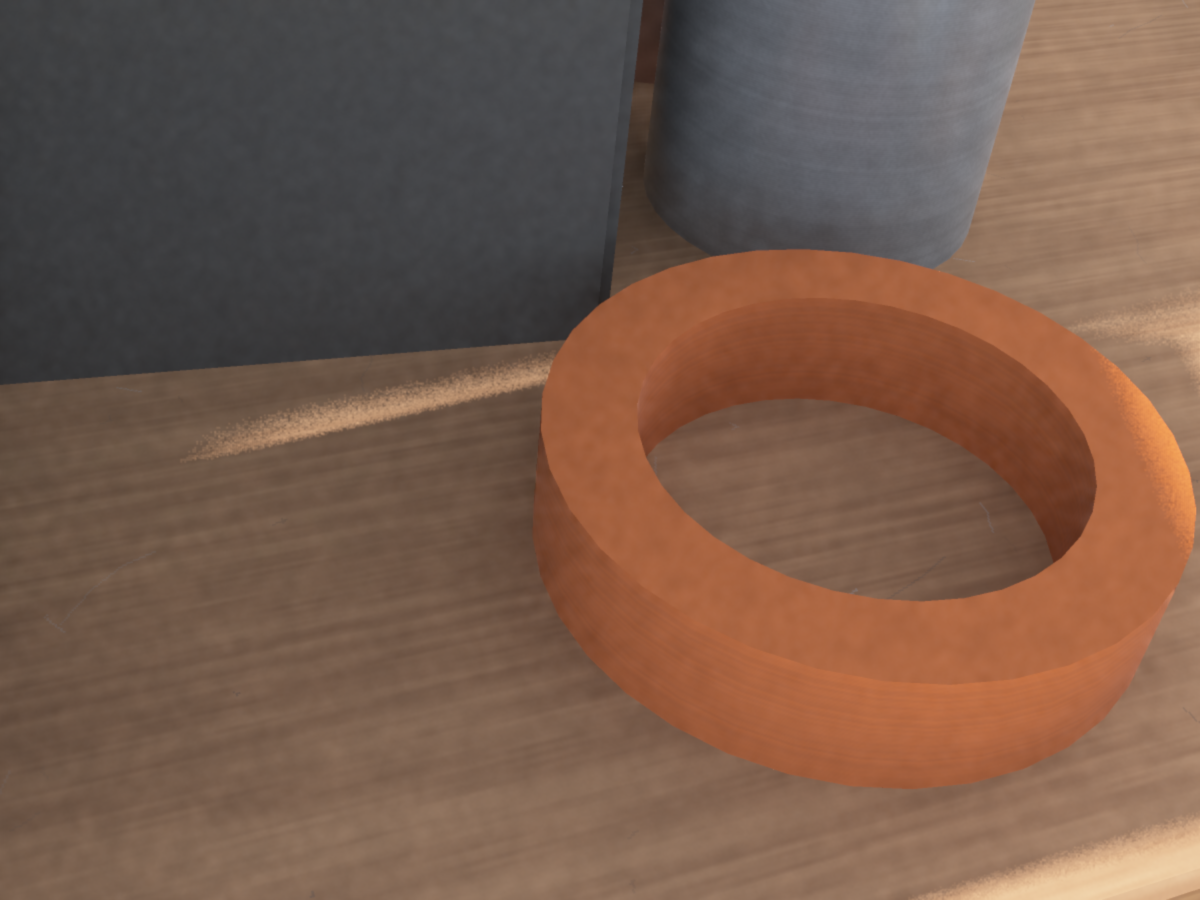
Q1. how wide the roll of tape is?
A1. 10 cm

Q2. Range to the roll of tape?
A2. 22 cm

